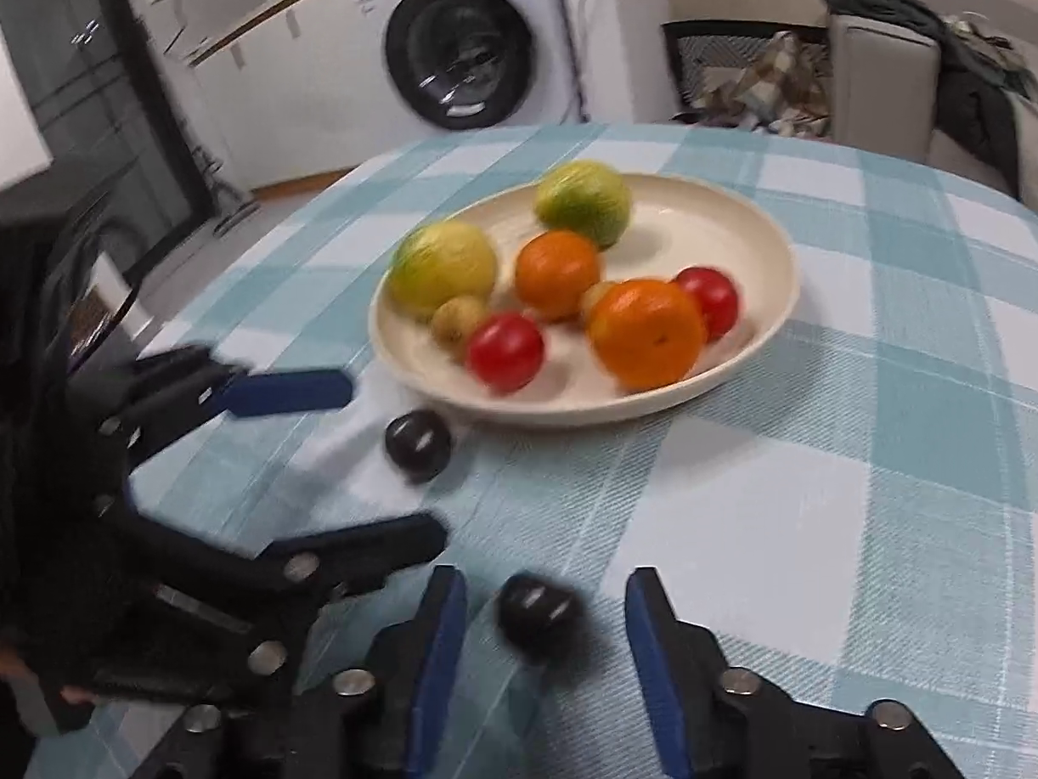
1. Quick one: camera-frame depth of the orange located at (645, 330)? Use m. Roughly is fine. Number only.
0.17
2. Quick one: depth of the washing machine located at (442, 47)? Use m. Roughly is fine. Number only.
1.15
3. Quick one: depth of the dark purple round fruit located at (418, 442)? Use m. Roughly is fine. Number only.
0.18
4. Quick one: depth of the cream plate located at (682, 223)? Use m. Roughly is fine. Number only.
0.26
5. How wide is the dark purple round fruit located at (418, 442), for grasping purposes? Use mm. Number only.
24
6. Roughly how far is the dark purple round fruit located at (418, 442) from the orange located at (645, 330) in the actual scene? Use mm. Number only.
87
